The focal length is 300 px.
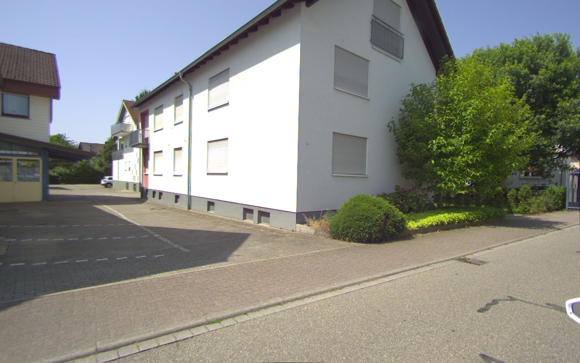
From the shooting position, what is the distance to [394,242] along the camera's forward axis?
7.22 meters

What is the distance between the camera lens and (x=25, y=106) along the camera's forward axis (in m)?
16.5

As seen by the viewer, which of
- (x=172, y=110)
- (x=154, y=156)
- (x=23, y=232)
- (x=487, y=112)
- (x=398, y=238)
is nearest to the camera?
(x=398, y=238)

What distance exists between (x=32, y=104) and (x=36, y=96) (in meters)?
0.49

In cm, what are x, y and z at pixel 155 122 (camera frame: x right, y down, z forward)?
(-901, -388, 1955)

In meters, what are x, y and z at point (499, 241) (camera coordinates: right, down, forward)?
(5.40, 1.45, 7.76)

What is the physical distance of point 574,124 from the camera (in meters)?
17.5

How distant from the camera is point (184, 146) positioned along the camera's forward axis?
15.4 metres

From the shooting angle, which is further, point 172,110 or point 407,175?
point 172,110

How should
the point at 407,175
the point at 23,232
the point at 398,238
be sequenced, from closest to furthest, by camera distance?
the point at 398,238, the point at 23,232, the point at 407,175

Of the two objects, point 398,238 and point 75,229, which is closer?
point 398,238

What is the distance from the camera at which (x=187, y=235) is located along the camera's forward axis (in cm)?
805

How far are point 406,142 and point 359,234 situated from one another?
17.3 ft

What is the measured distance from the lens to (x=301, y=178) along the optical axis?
895cm

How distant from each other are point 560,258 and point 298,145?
257 inches

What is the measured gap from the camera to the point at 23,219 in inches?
432

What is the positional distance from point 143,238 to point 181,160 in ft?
27.8

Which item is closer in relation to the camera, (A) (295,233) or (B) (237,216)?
(A) (295,233)

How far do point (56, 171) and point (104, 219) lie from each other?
5208cm

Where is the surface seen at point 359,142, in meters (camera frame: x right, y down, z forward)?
(2.45, -1.43, 10.81)

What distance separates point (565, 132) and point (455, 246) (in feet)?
60.0

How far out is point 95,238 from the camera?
7.85 m

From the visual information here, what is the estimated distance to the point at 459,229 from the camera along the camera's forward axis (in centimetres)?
913
